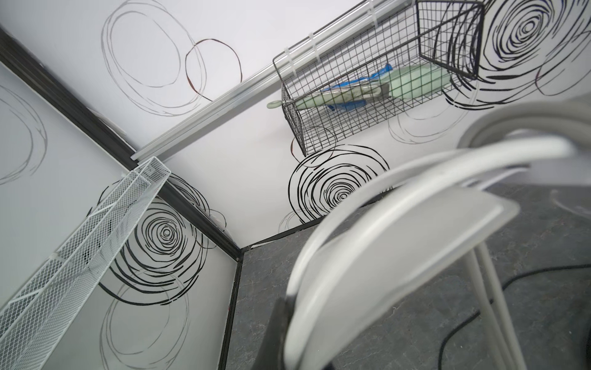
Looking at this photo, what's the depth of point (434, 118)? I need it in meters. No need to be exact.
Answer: about 0.52 m
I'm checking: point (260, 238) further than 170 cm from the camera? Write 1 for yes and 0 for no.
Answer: 0
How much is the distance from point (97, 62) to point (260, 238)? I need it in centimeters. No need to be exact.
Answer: about 60 cm
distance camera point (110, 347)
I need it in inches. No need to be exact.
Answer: about 15 in
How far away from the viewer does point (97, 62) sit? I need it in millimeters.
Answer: about 421 mm
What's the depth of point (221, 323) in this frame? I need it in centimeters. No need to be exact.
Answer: about 61 cm
